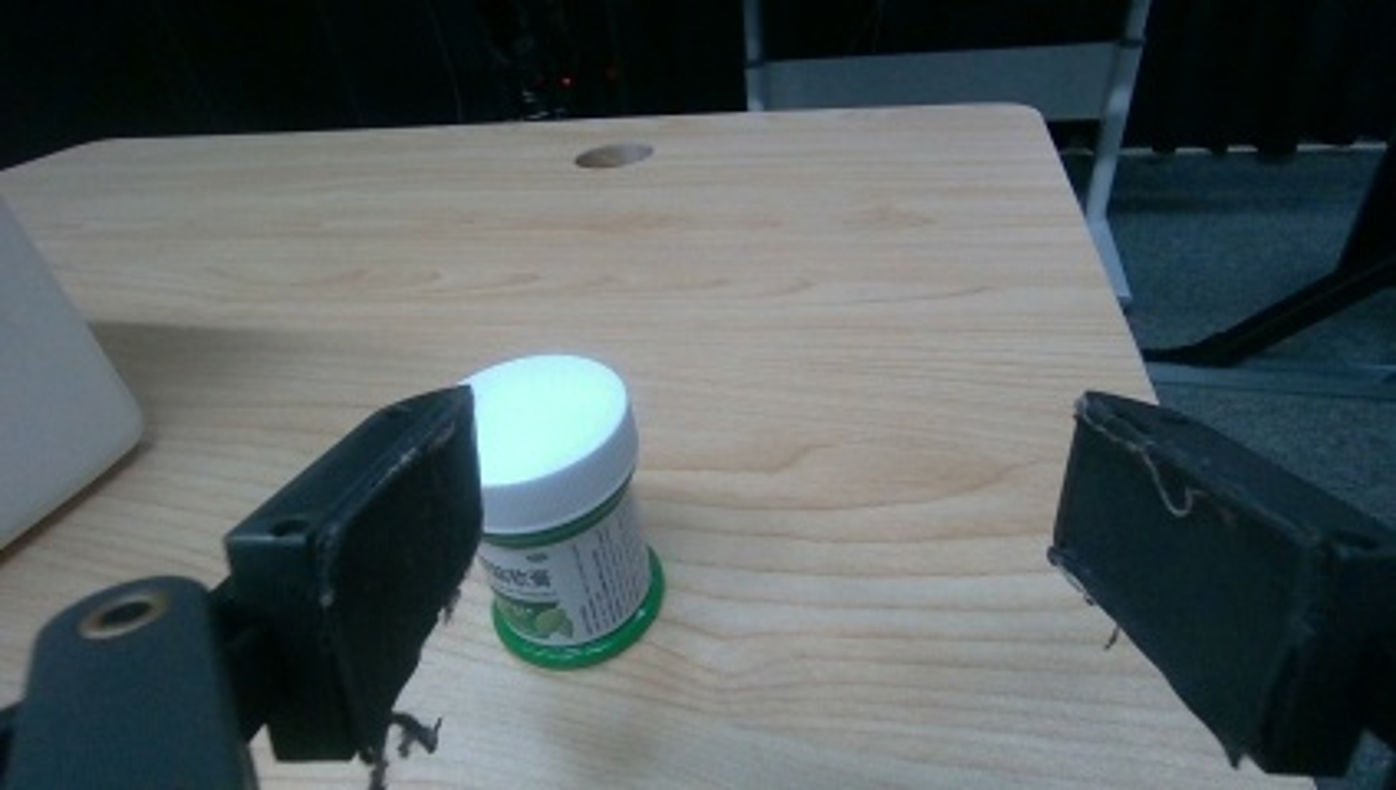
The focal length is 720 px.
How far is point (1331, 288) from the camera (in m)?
1.097
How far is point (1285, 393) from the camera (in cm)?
118.8
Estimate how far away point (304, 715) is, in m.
0.066
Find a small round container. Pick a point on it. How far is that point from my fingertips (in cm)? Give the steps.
Where the fingertips would meet: at (753, 436), depth ≈ 11.2 cm
Small round container: at (567, 561), depth ≈ 13.4 cm
Forward = object depth - fingertip depth = 13.4 - 11.2 = 2.2 cm
Right of the fingertips ≈ -3.3 cm
Down from the fingertips ≈ 2.5 cm
Distance = √(forward² + right² + down²) = √(2.2² + (-3.3)² + 2.5²) = 4.7 cm
